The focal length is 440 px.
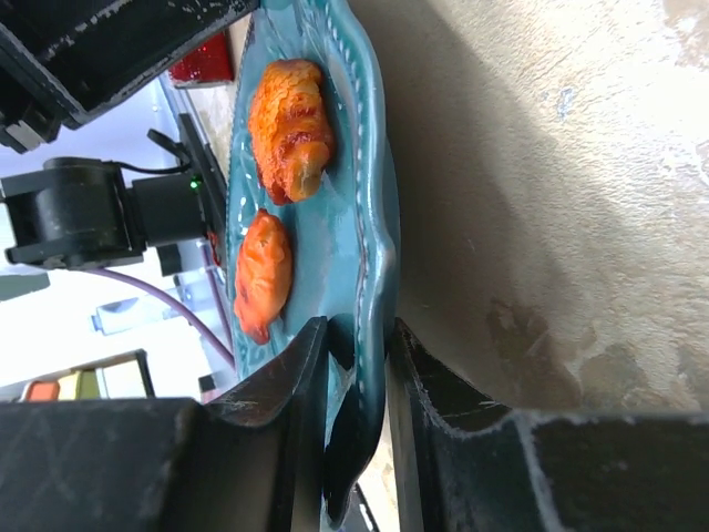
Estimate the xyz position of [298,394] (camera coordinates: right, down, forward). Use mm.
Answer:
(-13, 23, 84)

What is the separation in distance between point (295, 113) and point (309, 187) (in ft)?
0.075

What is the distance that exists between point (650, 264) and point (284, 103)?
4.16 inches

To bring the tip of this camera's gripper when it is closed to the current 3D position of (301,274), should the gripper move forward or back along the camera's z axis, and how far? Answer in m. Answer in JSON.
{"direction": "forward", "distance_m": 0.026}

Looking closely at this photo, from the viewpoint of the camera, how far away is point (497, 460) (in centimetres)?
4.1

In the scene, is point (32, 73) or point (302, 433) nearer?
point (302, 433)

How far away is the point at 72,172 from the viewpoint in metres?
0.333

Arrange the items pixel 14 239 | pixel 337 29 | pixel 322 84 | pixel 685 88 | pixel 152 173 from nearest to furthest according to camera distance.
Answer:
1. pixel 685 88
2. pixel 337 29
3. pixel 322 84
4. pixel 14 239
5. pixel 152 173

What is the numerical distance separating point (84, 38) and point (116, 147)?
1.862 ft

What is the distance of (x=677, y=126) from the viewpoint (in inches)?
2.85

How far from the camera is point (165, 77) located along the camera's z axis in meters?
0.514

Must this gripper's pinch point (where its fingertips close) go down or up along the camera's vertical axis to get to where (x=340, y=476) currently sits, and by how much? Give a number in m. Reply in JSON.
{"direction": "down", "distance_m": 0.035}

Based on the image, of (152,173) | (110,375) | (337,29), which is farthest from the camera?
(110,375)

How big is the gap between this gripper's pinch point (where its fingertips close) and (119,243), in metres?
0.283

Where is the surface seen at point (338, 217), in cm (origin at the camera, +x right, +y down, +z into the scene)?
(-0.8, -1.8, 14.6)

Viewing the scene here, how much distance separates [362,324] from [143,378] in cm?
217.3

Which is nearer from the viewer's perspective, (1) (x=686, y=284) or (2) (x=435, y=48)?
(1) (x=686, y=284)

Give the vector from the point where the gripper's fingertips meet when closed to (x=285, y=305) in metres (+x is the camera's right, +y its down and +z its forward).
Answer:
(-0.032, -0.004, 0.040)

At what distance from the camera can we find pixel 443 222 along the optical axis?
0.435 ft

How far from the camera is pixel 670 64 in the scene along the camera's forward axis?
71mm

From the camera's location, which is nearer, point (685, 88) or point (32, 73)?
point (685, 88)

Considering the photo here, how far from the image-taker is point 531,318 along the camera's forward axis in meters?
0.111

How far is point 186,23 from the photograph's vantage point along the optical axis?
0.517 feet

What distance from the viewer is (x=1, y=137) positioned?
141mm

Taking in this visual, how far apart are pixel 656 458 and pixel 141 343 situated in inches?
88.37

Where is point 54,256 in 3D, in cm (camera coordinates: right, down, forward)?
(-23.6, -1.2, 32.9)

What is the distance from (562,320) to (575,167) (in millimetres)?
35
